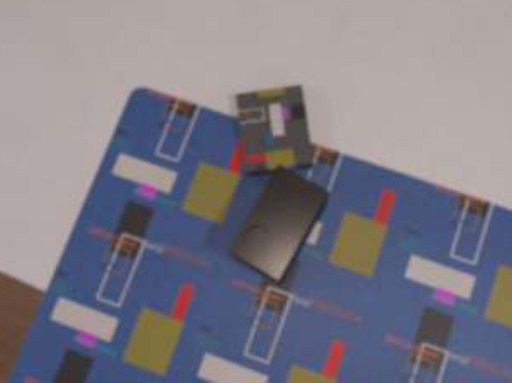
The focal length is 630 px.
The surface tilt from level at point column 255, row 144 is 0 deg.
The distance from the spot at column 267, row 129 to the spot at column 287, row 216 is 0.112 meters.
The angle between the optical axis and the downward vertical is 13 deg.
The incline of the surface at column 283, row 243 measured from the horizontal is 0 deg.
